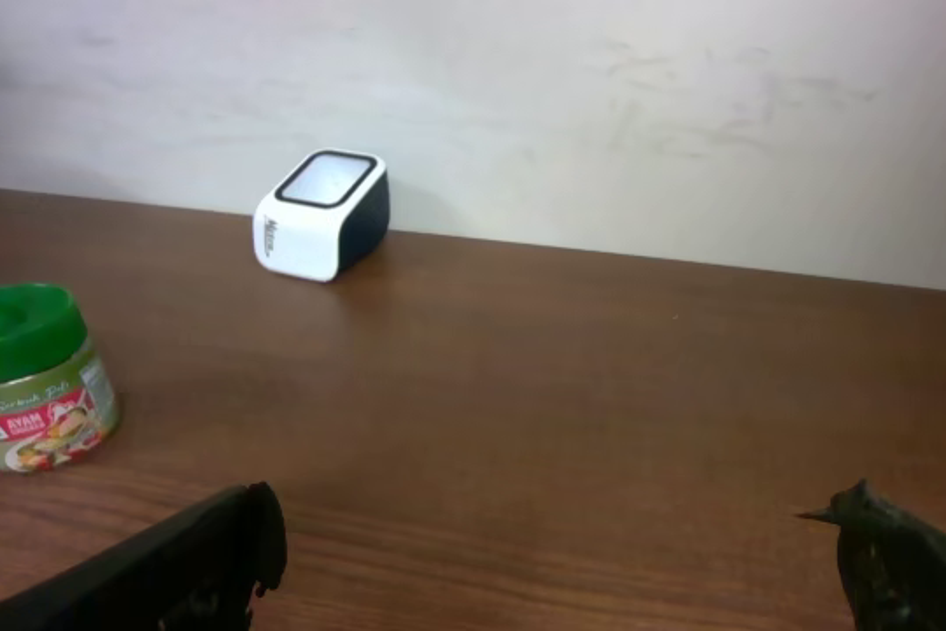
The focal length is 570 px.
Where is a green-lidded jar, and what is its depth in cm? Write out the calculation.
Pixel: (53, 405)
Endpoints: (53, 286), (53, 465)
Size in the image = 465 − 286 = 179 px
Real size ≈ 9.8 cm
Distance from the camera = focal length × real size ÷ size in the image = 570 × 9.8 ÷ 179 = 31.2 cm
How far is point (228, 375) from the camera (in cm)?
39.5
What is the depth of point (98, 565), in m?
0.065
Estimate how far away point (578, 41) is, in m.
0.527
